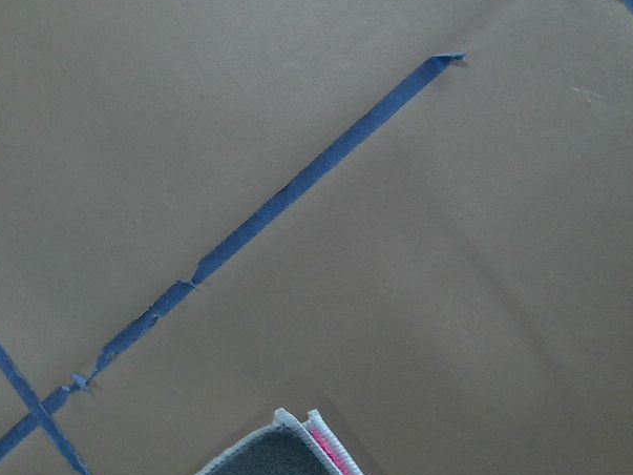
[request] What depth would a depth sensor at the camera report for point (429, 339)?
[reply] 10.0 in
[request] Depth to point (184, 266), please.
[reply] 11.1 in
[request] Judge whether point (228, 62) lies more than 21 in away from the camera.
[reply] no
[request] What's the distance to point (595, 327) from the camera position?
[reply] 9.4 in
